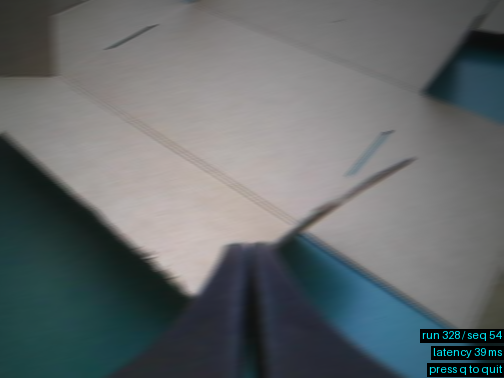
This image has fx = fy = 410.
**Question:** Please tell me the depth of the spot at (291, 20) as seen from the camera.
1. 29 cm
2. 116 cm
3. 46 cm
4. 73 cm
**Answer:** 3

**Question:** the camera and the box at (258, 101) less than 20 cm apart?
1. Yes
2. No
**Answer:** 2

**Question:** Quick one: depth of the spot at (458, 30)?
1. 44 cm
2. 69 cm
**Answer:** 1

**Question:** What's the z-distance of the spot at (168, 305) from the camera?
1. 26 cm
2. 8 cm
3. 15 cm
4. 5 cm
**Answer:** 1

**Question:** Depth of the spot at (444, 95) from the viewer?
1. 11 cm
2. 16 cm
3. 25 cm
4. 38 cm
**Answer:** 4

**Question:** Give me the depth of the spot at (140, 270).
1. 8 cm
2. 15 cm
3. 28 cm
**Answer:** 3

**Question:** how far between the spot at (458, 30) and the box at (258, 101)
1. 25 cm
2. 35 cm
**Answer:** 1

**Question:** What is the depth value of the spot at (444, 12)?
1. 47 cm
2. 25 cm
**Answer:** 1

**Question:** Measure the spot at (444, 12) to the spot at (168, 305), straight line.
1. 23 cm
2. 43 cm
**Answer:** 2

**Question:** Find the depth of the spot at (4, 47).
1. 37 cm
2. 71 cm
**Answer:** 1

